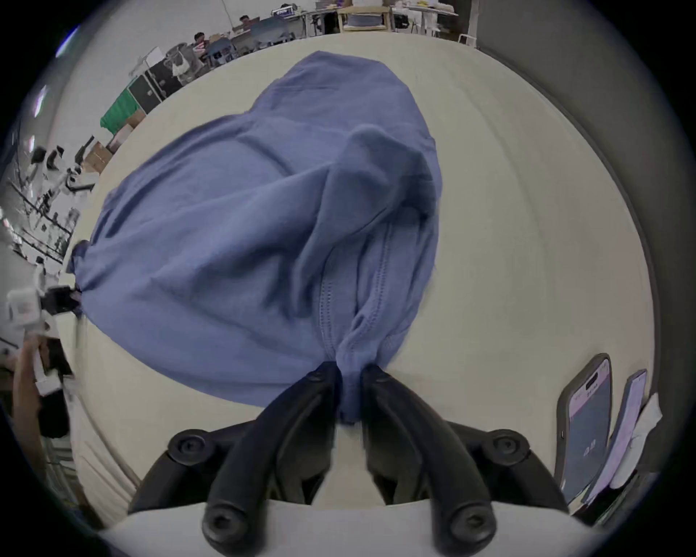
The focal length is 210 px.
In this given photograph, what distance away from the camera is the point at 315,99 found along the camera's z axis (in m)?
0.21

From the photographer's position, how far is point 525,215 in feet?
0.44
